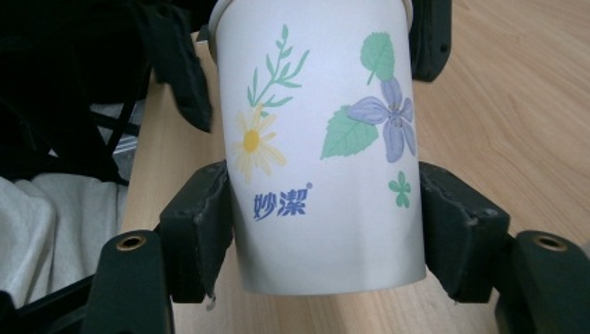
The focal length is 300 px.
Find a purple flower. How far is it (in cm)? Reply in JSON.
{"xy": [369, 112], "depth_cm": 7.6}
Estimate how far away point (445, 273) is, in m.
0.077
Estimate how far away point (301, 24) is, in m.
0.077
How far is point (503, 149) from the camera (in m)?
0.234
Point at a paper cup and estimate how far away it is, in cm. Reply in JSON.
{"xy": [312, 56], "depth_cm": 7.6}
